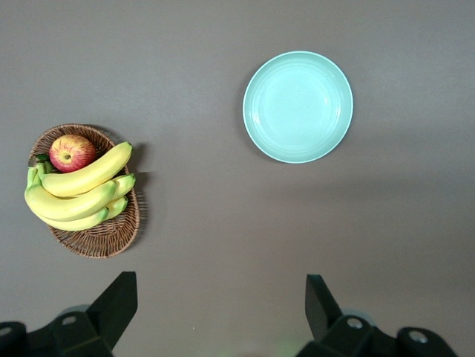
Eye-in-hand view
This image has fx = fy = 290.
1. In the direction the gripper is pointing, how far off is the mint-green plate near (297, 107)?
39 centimetres
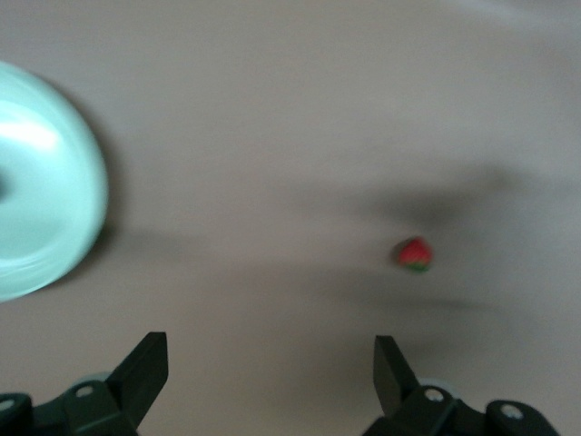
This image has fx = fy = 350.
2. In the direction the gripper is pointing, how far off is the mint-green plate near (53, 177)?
14 centimetres
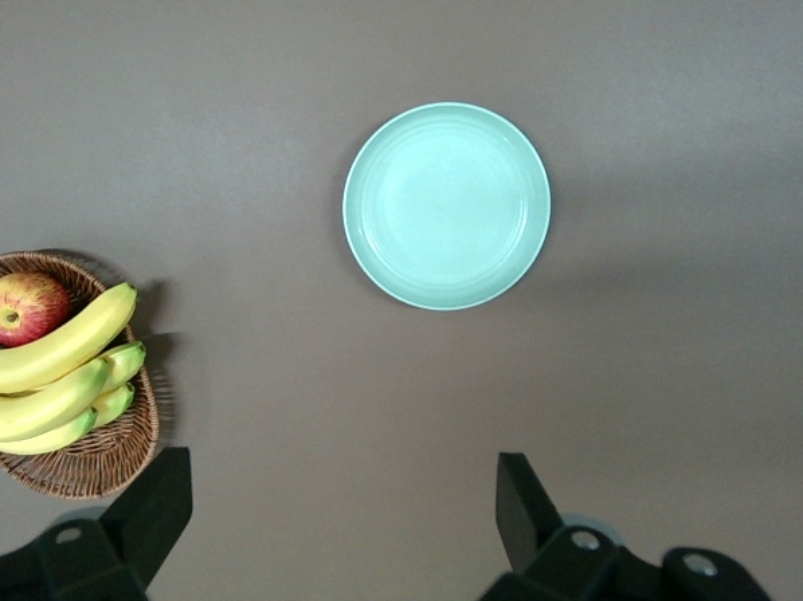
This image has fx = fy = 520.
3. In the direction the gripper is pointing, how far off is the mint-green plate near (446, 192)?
36 centimetres
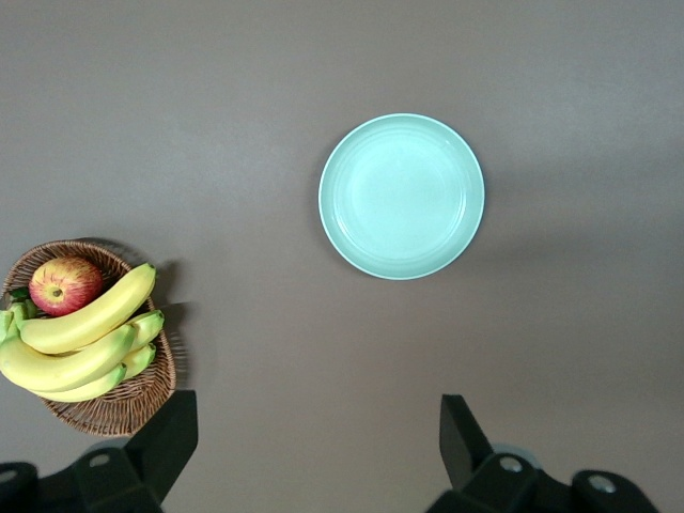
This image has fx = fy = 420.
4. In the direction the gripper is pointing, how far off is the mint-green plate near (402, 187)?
36 centimetres
